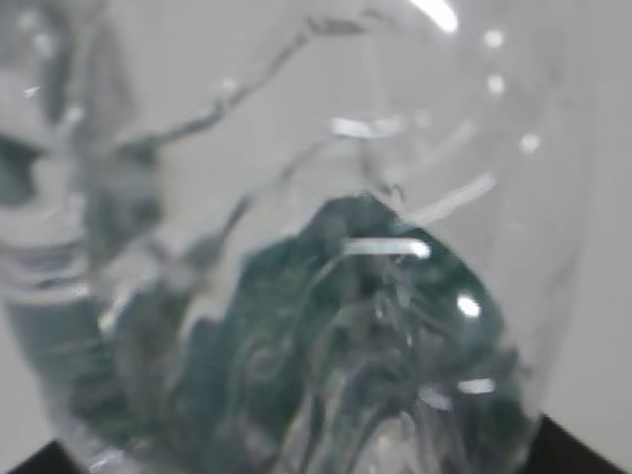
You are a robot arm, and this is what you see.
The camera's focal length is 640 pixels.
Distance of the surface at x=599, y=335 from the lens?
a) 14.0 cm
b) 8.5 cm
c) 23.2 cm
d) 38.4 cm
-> d)
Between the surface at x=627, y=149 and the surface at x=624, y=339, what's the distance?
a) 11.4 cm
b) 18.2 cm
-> a)
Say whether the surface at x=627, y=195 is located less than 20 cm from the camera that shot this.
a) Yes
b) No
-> b)
